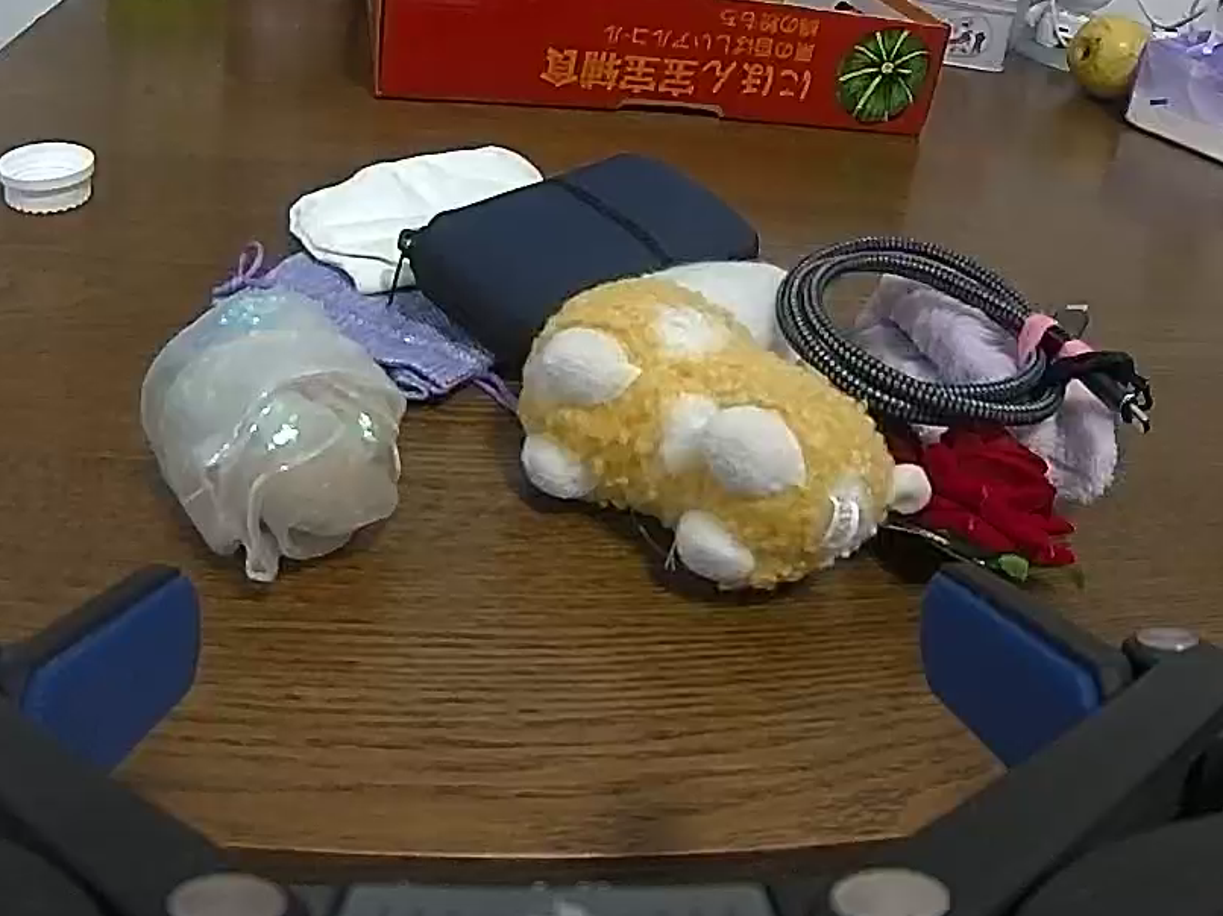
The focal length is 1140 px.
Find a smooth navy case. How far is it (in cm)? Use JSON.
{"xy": [584, 249], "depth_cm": 38.6}
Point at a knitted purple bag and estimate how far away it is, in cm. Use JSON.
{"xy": [402, 325], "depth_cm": 37.6}
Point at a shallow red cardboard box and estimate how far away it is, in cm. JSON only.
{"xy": [645, 44], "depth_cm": 60.6}
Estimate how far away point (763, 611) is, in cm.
28.5
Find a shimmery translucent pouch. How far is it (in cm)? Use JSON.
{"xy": [273, 423], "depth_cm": 24.9}
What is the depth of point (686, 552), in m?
0.28
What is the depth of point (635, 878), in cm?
21.1
